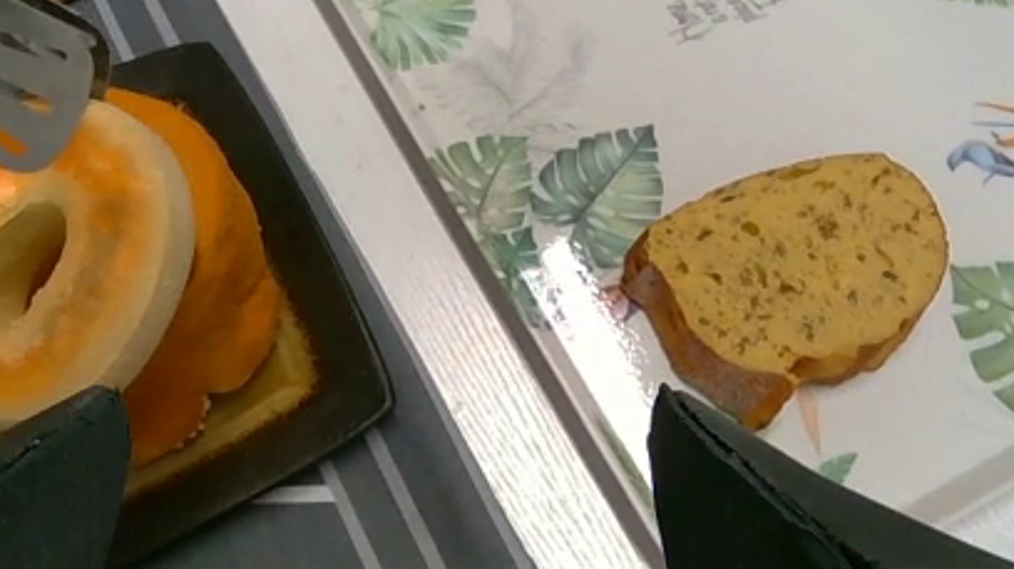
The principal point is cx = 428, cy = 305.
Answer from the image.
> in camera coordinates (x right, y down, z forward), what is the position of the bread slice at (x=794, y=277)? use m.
(0.137, -0.011, 0.365)
